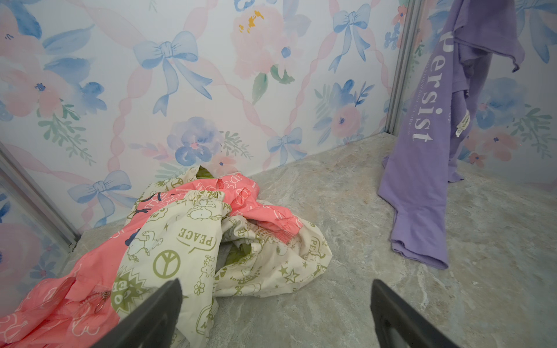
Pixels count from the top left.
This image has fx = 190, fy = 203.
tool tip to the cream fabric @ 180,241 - 215 mm.
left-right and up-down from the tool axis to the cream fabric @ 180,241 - 125 mm left; 103 mm down.
